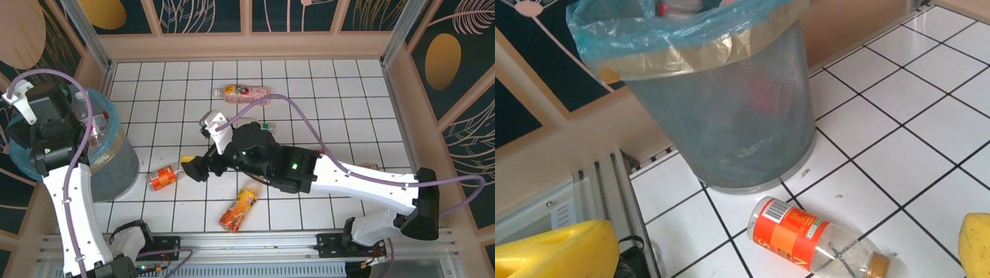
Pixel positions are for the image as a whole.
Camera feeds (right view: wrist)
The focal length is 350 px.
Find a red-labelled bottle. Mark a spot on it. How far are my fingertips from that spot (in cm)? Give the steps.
Where the fingertips would meet: at (785, 235), depth ≈ 9.3 cm
Red-labelled bottle: at (804, 231), depth ≈ 38.1 cm
Ahead = object depth - fingertip depth = 38.1 - 9.3 = 28.8 cm
Right of the fingertips ≈ 2.8 cm
Down from the fingertips ≈ 10.1 cm
Distance = √(ahead² + right² + down²) = √(28.8² + 2.8² + 10.1²) = 30.6 cm
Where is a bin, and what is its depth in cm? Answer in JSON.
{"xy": [726, 113], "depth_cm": 38.6}
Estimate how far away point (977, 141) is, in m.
0.483
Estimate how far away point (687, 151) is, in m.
0.460
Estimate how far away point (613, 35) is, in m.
0.299
